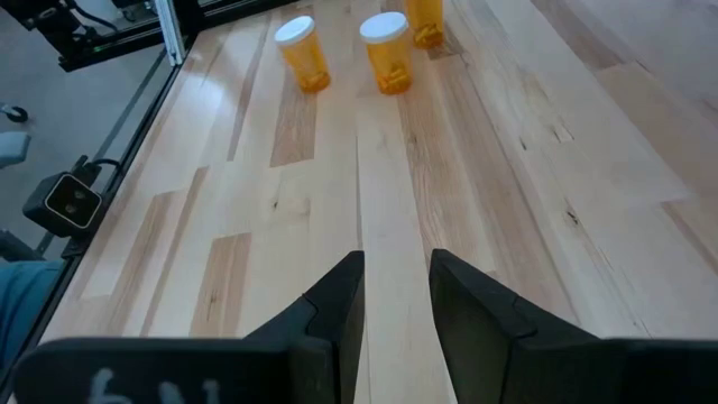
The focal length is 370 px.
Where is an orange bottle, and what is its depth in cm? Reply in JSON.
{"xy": [295, 35], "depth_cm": 36.8}
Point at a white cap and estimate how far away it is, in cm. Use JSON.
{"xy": [383, 28], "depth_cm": 33.5}
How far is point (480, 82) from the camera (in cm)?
35.7
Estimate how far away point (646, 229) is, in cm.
22.5
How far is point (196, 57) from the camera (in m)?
0.59
